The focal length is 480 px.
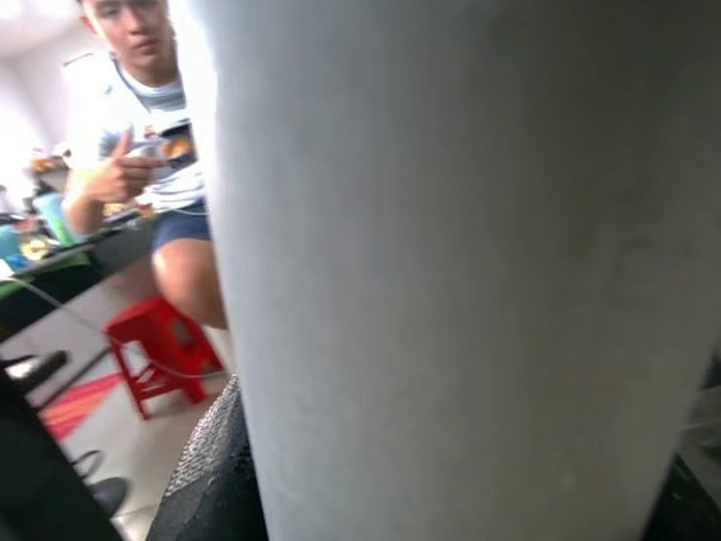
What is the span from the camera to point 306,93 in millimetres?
42

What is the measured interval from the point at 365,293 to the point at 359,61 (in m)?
0.021

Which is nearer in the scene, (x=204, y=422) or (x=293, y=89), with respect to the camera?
(x=293, y=89)

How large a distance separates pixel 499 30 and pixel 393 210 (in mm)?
17

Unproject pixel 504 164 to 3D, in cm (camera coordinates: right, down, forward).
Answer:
(1.2, -0.9, 4.1)

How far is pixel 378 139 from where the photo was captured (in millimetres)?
42

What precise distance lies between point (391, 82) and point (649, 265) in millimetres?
30

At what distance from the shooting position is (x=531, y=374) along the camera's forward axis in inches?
1.91

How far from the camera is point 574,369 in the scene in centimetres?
4.9

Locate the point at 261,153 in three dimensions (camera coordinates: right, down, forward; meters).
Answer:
(-0.010, -0.011, 0.046)

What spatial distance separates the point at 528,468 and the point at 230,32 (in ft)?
0.178

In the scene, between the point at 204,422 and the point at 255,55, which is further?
the point at 204,422

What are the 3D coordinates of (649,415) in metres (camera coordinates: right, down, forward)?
(0.033, 0.017, 0.055)

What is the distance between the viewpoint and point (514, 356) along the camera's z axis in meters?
0.048

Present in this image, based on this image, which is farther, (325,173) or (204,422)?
(204,422)

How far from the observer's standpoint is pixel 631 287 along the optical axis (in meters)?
0.046

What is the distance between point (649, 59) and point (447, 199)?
19mm

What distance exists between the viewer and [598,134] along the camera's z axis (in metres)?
0.040

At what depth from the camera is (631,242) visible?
0.044 metres

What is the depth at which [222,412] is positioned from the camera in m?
0.069

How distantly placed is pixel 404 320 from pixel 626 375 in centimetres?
2.5
